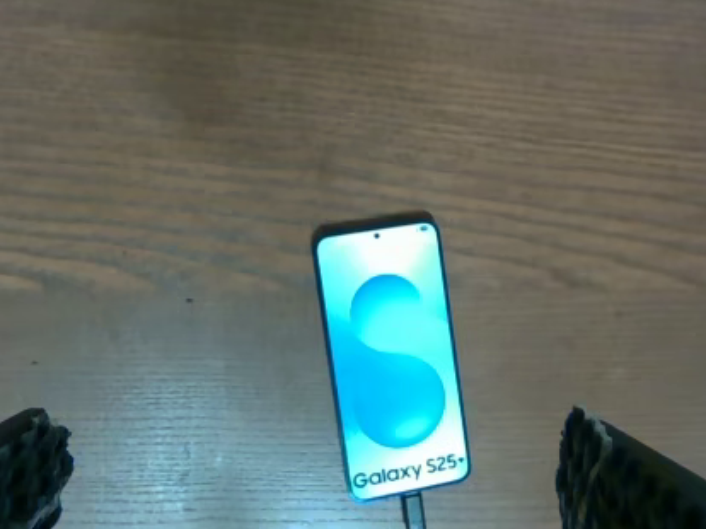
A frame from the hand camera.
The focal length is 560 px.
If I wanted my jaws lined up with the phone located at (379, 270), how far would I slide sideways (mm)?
right by 35
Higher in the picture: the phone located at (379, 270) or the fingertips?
the phone located at (379, 270)
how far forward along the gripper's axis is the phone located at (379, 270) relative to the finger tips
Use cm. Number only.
21.1
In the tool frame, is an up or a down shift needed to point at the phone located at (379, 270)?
down
